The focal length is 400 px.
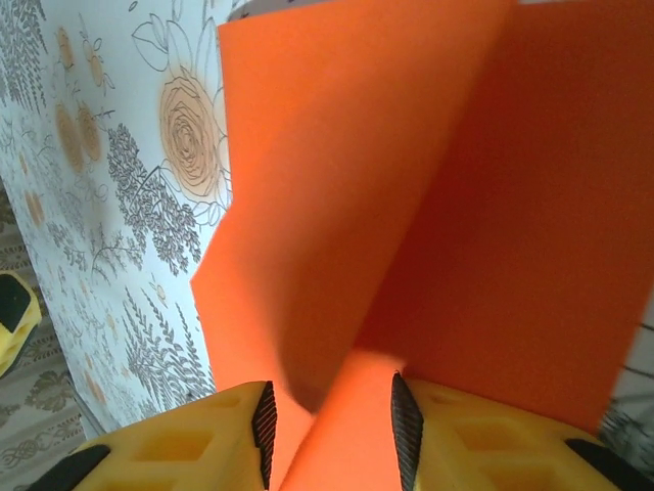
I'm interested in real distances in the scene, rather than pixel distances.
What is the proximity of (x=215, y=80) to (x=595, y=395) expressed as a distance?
4.48 inches

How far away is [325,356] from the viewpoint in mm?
111

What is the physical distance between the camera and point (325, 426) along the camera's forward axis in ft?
0.398

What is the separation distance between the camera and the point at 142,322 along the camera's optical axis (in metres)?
0.231

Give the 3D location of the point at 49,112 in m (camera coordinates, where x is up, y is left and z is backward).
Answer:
(0.083, 0.174, -0.245)

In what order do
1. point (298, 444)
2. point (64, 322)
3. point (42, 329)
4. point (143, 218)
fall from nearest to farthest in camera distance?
point (298, 444), point (143, 218), point (64, 322), point (42, 329)

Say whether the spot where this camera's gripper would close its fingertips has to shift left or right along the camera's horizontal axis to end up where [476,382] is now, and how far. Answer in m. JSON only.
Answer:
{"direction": "right", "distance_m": 0.028}

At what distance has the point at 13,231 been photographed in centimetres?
54.7

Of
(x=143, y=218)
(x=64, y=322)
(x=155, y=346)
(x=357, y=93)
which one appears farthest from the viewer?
(x=64, y=322)

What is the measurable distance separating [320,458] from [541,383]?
0.085 metres

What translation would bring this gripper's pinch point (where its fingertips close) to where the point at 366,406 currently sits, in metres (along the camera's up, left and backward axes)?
(-0.007, -0.008, -0.012)

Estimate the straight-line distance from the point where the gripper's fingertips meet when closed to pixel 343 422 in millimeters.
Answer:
27

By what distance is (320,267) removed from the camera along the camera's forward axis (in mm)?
102

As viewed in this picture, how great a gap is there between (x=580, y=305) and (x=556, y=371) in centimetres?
1.3

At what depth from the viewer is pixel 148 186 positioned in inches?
6.55

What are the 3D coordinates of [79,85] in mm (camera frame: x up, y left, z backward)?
(78, 123, -193)

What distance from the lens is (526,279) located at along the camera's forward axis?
66mm

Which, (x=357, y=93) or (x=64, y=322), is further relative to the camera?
(x=64, y=322)

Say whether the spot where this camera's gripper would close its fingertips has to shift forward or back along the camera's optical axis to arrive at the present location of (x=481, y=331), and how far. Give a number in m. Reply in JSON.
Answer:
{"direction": "back", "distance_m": 0.019}

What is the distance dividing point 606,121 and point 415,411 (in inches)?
2.19

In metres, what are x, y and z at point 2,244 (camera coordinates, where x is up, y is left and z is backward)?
(0.000, 0.449, -0.540)

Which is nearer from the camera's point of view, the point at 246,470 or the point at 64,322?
the point at 246,470

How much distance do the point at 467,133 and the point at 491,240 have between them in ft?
0.061

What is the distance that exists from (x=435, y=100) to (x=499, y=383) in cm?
5.3

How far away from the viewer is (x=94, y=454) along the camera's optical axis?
60 millimetres

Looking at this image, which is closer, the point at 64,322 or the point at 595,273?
the point at 595,273

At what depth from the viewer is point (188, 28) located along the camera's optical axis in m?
0.113
